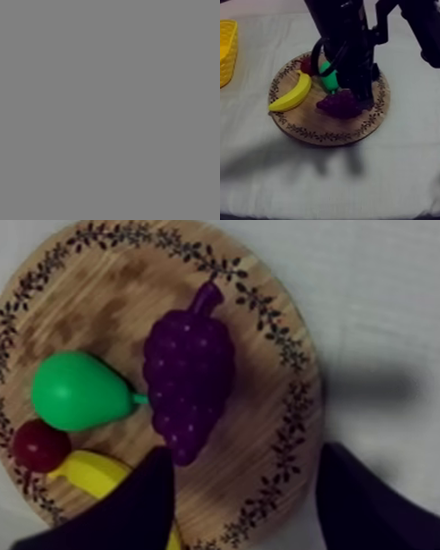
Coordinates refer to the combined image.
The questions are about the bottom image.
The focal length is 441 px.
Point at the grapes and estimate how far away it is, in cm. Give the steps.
Pixel: (187, 376)
Edge pixels: (147, 383), (235, 366)
Span in the image = sqrt((235 - 147)^2 + (383 - 366)^2) = 90 px
Real span ≈ 6.5 cm
Depth = focal length * real span / span in the image = 441 * 6.5 / 90 = 31.9 cm
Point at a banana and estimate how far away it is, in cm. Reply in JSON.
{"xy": [95, 473], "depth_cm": 35.2}
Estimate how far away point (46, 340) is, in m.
0.381
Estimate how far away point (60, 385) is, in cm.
32.0
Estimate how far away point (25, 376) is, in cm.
38.8
